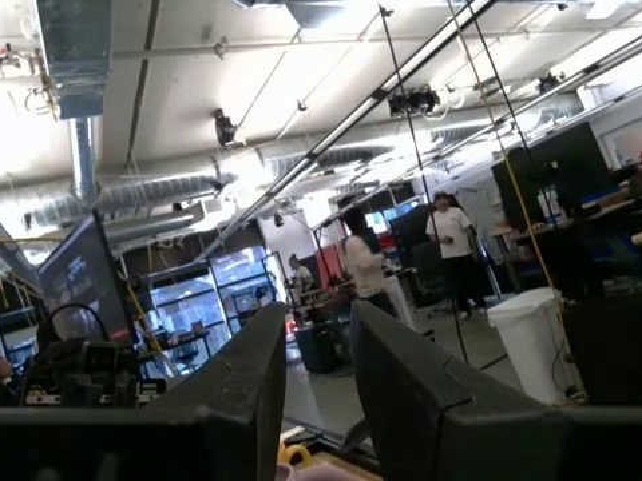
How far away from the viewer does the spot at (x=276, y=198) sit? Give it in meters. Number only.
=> 5.18
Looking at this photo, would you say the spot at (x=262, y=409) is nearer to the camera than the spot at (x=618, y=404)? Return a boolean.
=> True
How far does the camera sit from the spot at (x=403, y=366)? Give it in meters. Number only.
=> 0.07
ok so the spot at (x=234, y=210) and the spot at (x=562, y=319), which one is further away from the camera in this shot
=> spot at (x=234, y=210)
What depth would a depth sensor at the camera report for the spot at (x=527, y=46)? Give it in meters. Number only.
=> 4.55
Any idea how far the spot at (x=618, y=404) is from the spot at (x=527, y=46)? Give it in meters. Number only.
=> 3.75
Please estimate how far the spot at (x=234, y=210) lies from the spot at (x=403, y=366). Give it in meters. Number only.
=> 5.28
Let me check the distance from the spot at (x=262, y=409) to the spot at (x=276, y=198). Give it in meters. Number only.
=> 5.17
